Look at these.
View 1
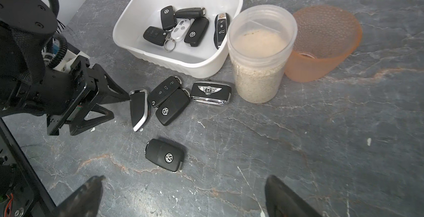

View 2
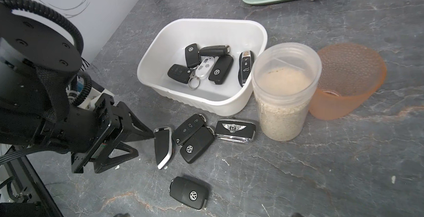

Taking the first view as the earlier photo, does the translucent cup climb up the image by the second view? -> No.
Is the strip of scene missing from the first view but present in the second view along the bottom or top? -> Top.
